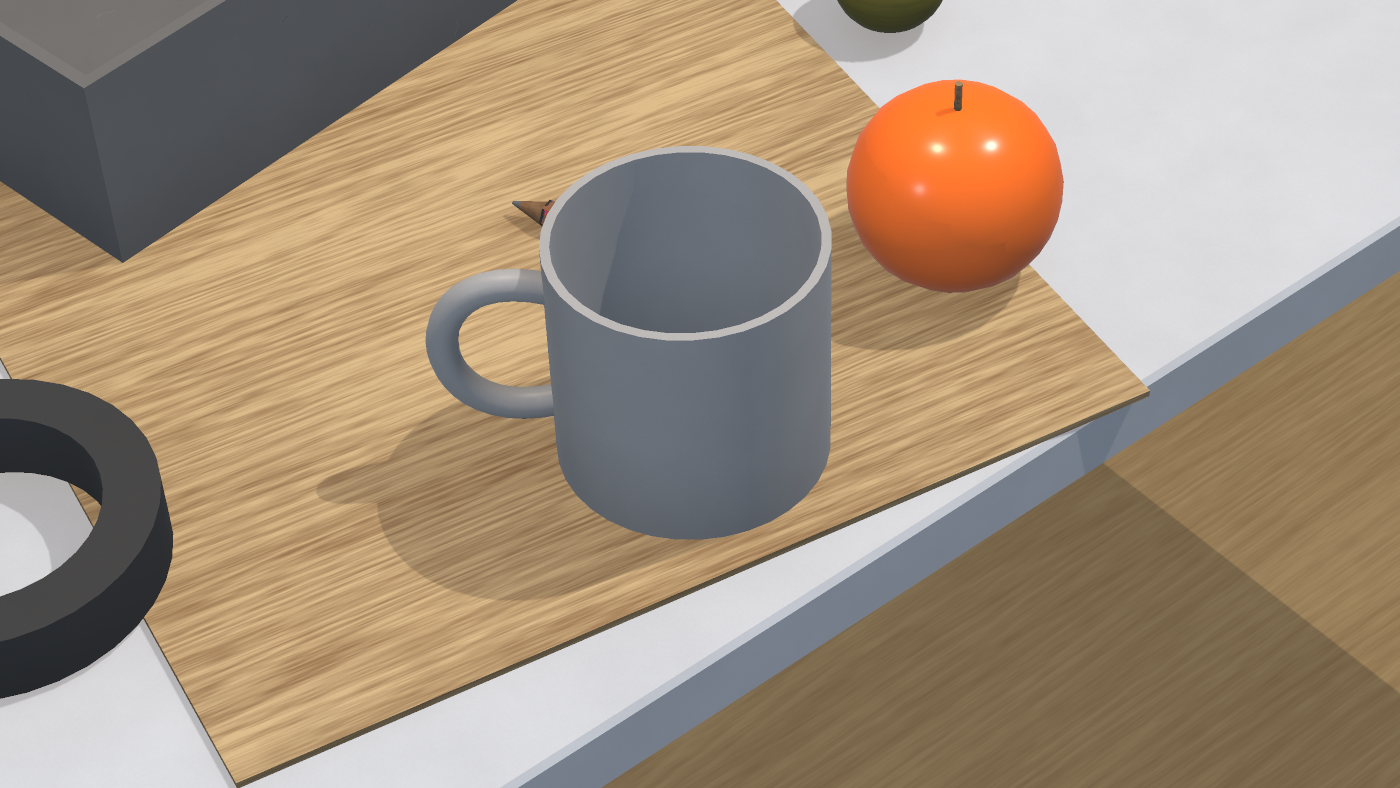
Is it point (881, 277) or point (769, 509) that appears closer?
point (769, 509)

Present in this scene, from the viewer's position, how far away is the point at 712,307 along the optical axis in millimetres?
939

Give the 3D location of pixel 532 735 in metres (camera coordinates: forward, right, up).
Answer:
(0.845, -0.048, -0.098)

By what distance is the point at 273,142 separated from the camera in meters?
1.022

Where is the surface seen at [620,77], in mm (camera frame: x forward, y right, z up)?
(1055, -29, 114)

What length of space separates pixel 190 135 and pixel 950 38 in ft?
0.913

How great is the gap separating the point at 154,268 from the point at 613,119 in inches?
6.68

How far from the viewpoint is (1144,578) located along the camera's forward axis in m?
1.902

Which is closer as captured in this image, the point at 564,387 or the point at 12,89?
the point at 564,387

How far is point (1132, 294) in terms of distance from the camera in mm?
970

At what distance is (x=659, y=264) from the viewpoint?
92.5 centimetres

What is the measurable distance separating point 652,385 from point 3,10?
37.0 cm

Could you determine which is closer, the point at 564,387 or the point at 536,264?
the point at 564,387

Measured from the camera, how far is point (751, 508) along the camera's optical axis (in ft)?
2.918

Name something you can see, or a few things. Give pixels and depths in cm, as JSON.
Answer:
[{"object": "mug", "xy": [672, 396], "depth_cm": 85.1}]

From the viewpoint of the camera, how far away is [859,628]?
1878 mm

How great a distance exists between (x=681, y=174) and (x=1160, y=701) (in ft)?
3.303

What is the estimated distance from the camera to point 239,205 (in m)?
1.011
